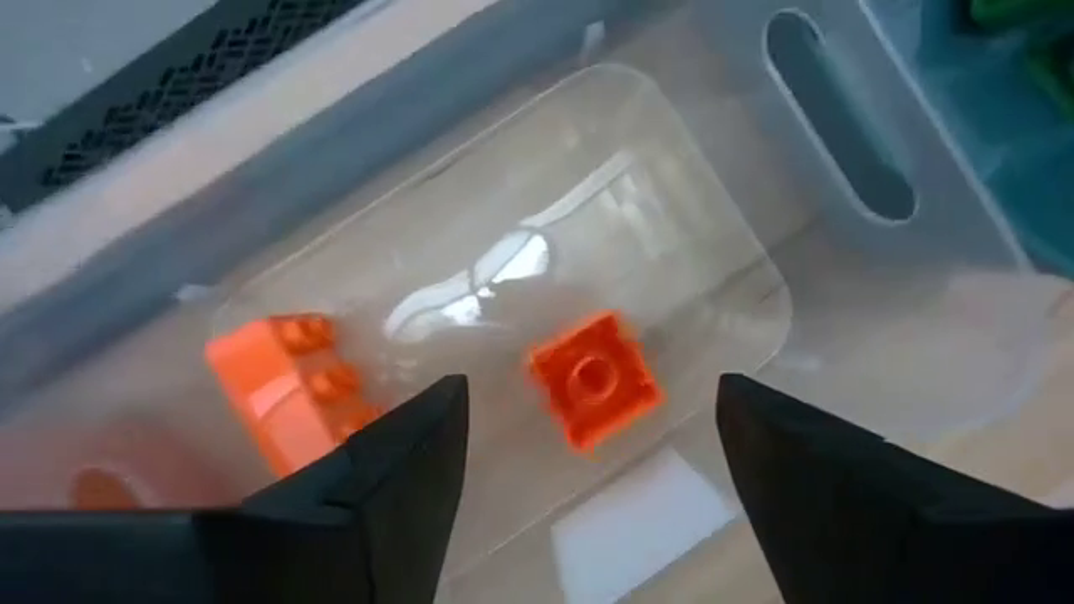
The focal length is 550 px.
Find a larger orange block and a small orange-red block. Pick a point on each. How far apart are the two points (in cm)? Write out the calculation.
Larger orange block: at (289, 390), depth: about 14.7 cm
Small orange-red block: at (591, 378), depth: about 16.0 cm
Offset across the image: about 8.3 cm
Depth offset = 16.0 - 14.7 = 1.3 cm
Distance = sqrt(offset across the image^2 + depth offset^2) = sqrt(8.3^2 + 1.3^2) = 8.4 cm
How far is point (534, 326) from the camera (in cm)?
18.7
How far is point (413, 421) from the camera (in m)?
0.082
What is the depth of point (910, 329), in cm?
19.5
